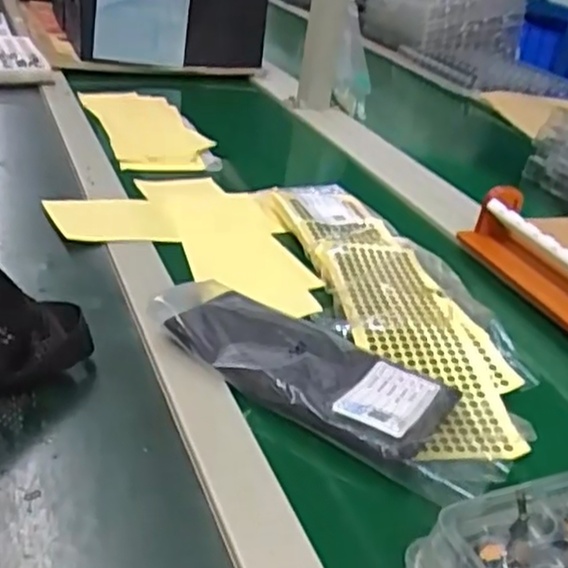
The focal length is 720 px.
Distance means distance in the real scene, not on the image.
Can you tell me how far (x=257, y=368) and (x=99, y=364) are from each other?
0.350 feet

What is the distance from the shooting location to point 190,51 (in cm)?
121.0

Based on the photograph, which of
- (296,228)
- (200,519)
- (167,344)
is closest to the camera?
(200,519)

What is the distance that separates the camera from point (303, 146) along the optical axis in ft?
3.441

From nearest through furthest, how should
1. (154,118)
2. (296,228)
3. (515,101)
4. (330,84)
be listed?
1. (296,228)
2. (154,118)
3. (330,84)
4. (515,101)

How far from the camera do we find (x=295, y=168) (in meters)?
1.062

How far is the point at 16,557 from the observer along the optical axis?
33.8 centimetres

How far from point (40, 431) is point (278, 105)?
29.59 inches

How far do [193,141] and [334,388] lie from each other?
1.522 feet

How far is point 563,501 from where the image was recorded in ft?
1.129

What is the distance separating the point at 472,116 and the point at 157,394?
3.391 ft

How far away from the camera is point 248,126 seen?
108.9 cm

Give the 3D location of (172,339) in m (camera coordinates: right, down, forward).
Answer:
(-0.078, 0.039, 0.498)

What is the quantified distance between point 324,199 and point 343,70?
1.317ft

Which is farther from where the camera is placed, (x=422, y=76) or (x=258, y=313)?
(x=422, y=76)

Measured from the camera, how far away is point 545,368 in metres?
0.660

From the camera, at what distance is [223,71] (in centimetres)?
117.8

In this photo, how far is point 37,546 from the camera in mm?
345

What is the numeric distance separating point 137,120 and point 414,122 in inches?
26.06

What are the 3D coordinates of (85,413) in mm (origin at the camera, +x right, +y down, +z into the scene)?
(-122, 79, 439)

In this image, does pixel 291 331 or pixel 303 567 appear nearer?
pixel 303 567

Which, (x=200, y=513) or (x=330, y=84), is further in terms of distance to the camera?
(x=330, y=84)

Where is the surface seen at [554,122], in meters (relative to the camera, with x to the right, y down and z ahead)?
(0.359, -0.214, 0.962)
